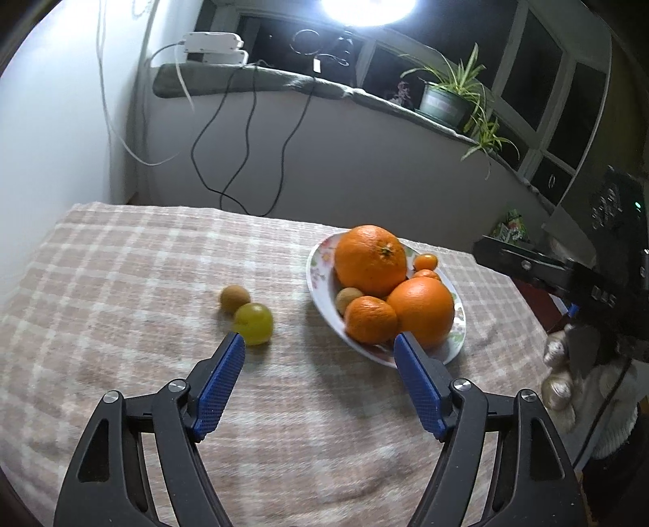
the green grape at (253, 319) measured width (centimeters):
3.1
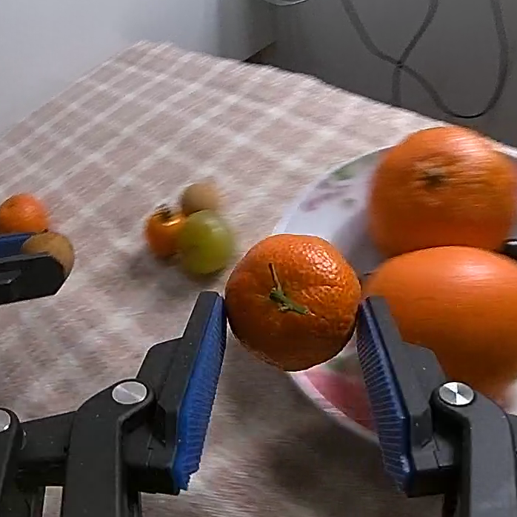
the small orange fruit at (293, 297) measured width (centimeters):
3.5
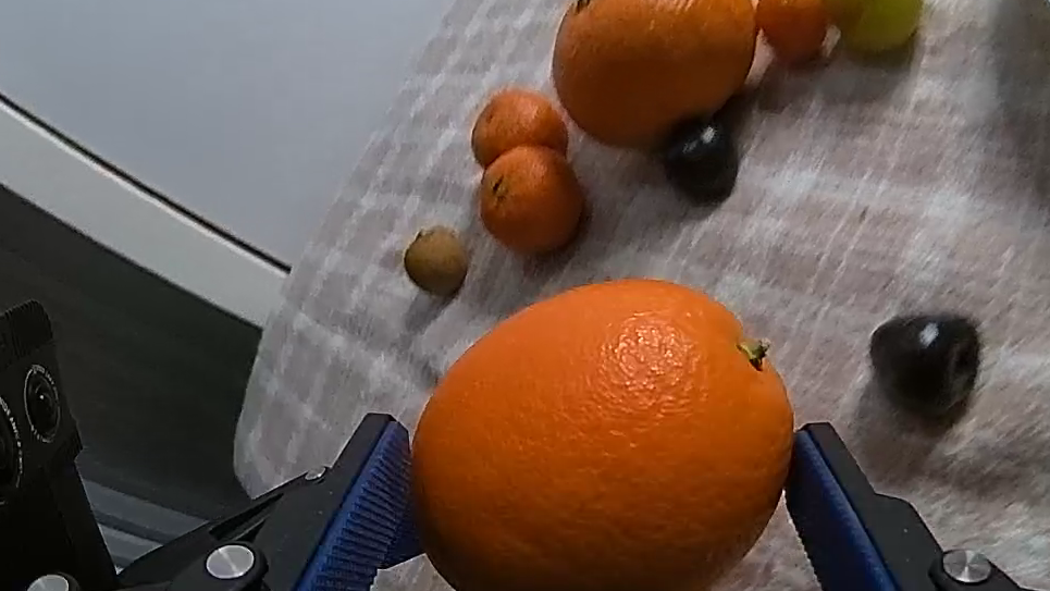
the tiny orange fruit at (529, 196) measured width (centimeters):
3.7
